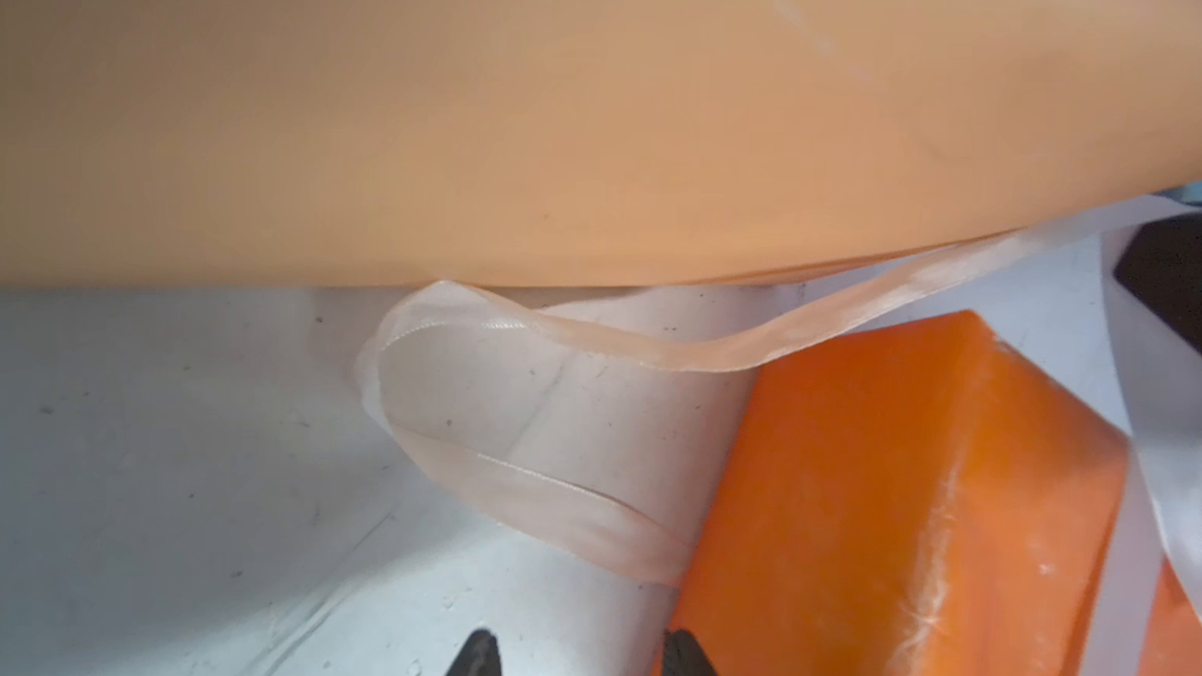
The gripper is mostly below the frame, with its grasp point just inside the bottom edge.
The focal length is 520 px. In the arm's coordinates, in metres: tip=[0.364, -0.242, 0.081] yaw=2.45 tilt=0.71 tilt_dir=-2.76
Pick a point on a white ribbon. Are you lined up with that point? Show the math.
White ribbon: at (501, 487)
Where the gripper would land if it went straight down: (510, 582)
Gap right in the picture ≈ -0.003 m
Gap up in the picture ≈ 0.026 m
Picture right, in the arm's axes = (cos(yaw), sin(yaw)) = (cos(2.45), sin(2.45)) = (-0.770, 0.638)
Picture up, in the arm's axes = (-sin(yaw), cos(yaw)) = (-0.638, -0.770)
Move = gap right × picture right + gap up × picture up = -0.003 × (-0.770, 0.638) + 0.026 × (-0.638, -0.770) = (-0.014, -0.022) m
New position = tip + move = (0.364, -0.242) + (-0.014, -0.022) = (0.350, -0.264) m
Distance to move = √((-0.014)² + (-0.022)²) = 0.026 m
Lined up (within 0.02 m)? 0.026 ≥ 0.02, so no
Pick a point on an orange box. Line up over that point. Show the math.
Orange box: at (903, 551)
Where the gripper would land if it went straight down: (510, 582)
Gap right in the picture ≈ 0.066 m
Gap up in the picture ≈ 0.016 m
Picture right, in the arm's axes = (cos(yaw), sin(yaw)) = (cos(2.45), sin(2.45)) = (-0.770, 0.638)
Picture up, in the arm's axes = (-sin(yaw), cos(yaw)) = (-0.638, -0.770)
Move = gap right × picture right + gap up × picture up = 0.066 × (-0.770, 0.638) + 0.016 × (-0.638, -0.770) = (-0.061, 0.030) m
New position = tip + move = (0.364, -0.242) + (-0.061, 0.030) = (0.303, -0.212) m
Distance to move = √((-0.061)² + 0.030²) = 0.068 m
Already lined up (within 0.02 m)? 0.068 ≥ 0.02, so no
